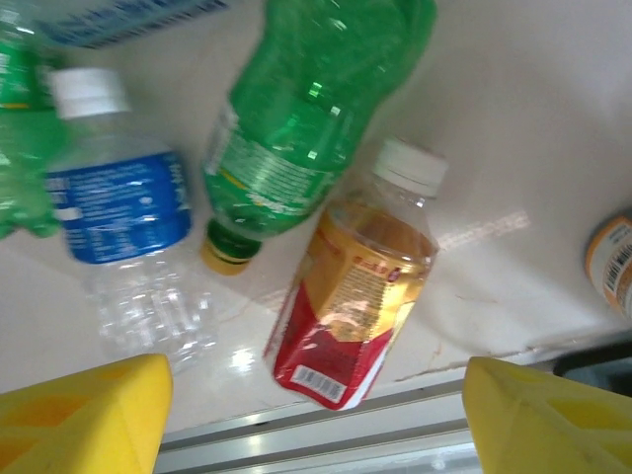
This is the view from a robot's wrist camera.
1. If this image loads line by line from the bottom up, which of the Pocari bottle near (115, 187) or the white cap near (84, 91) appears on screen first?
the Pocari bottle
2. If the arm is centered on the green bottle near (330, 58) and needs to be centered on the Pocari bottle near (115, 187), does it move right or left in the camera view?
left
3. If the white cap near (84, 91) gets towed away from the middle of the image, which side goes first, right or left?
left
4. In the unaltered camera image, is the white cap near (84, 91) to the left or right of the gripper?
left
